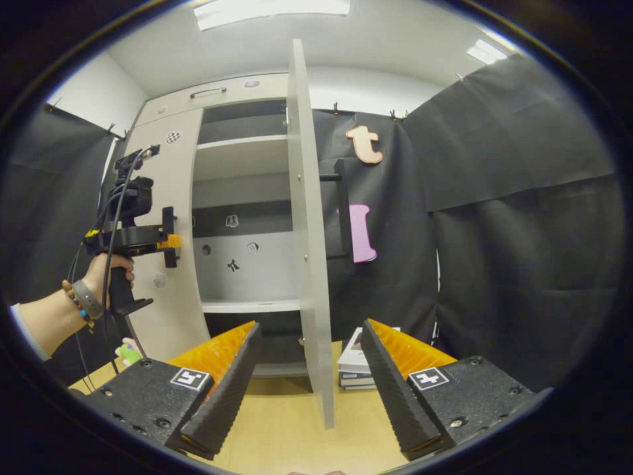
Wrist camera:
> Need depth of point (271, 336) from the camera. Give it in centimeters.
68.2 centimeters
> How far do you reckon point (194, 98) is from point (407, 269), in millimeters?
1206 millimeters
